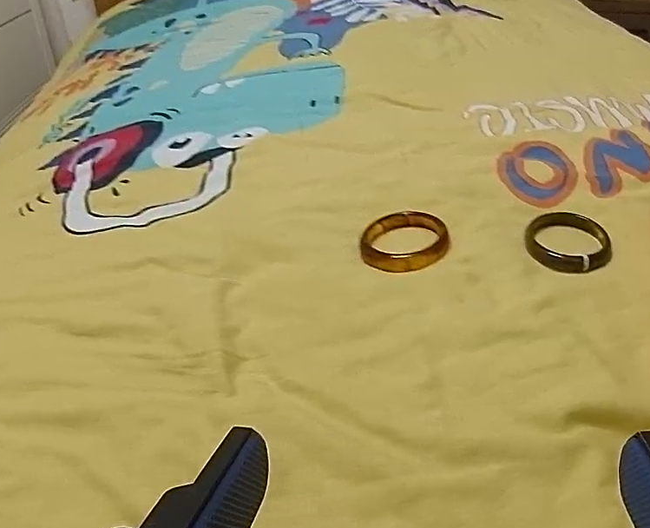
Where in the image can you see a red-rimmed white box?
No red-rimmed white box in view, so I can't say.
Locate a yellow bed and estimate the distance from the camera (centimeters).
(345,396), 34.8 cm
What is the depth value of the spot at pixel (543,486) (centimeters)? Tell me briefly.
26.3 cm.
